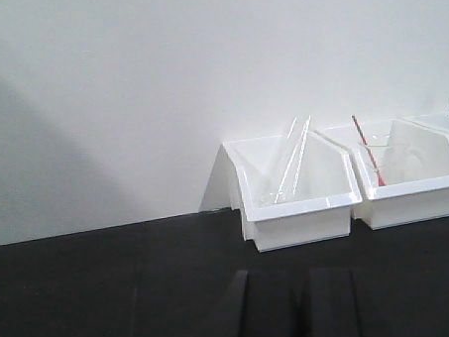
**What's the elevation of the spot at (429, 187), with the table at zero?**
2.2 in

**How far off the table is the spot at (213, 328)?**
8.4 in

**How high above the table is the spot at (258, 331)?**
8.4 in

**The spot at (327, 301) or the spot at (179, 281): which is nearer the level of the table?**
the spot at (179, 281)

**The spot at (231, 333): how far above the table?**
8.4 in

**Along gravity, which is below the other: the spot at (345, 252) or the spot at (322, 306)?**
the spot at (345, 252)

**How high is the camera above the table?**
10.4 in

